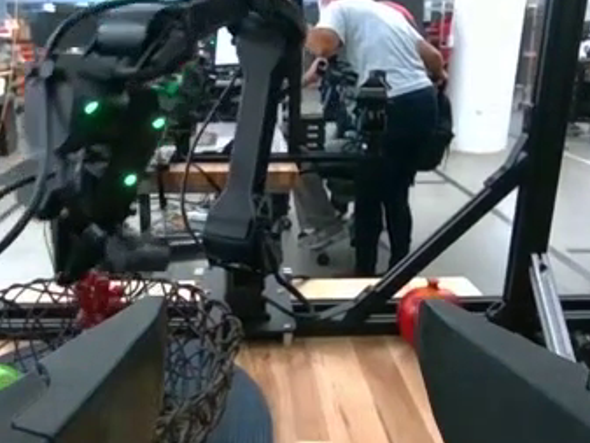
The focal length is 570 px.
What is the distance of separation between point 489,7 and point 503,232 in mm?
2498

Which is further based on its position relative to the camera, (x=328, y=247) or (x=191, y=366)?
(x=328, y=247)

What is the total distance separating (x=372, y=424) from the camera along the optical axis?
571 mm

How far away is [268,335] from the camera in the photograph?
71.1cm

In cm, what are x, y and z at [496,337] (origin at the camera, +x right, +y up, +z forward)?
(3.0, -1.8, 8.8)

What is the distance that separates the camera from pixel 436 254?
71.5 cm

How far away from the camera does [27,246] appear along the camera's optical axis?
3.300 meters

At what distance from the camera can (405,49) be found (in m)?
2.308

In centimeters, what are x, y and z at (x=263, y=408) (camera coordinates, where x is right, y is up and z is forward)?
(-3.4, -19.3, 57.9)

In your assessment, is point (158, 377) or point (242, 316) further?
point (242, 316)

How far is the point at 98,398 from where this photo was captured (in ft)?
0.220

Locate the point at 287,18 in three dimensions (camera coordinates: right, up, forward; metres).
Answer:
(-0.008, 0.194, 0.545)

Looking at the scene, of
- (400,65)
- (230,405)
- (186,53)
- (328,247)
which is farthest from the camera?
(328,247)

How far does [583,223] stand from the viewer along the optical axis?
3755 millimetres

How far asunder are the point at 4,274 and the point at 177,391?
272.7cm

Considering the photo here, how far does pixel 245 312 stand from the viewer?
72.0 centimetres

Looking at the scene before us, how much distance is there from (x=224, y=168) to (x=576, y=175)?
4.157 m

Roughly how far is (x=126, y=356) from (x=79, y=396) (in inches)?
0.52

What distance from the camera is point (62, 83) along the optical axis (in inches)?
17.87

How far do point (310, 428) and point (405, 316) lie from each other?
212 millimetres

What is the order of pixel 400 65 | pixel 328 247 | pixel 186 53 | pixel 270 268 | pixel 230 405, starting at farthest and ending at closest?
pixel 328 247 > pixel 400 65 > pixel 270 268 > pixel 230 405 > pixel 186 53

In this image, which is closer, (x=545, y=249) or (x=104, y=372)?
(x=104, y=372)

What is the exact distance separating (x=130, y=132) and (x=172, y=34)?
9.1 cm
